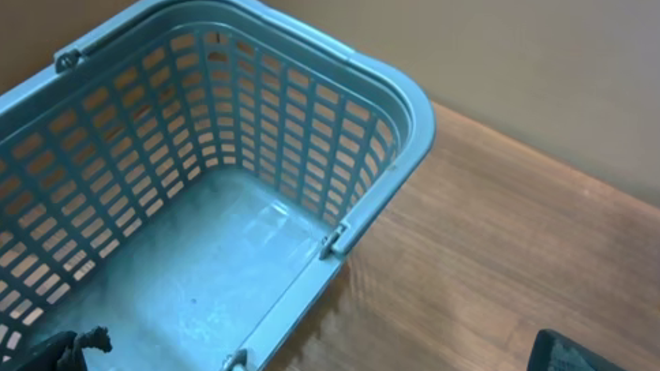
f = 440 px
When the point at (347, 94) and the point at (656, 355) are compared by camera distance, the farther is the point at (656, 355).
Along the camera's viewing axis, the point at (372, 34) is 30.2 inches out.
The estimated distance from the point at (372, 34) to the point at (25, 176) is 22.7 inches.
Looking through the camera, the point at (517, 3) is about 23.9 inches away.
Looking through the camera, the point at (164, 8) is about 16.8 inches away.
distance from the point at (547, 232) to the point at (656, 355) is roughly 7.5 inches
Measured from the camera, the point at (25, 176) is 14.9 inches away.
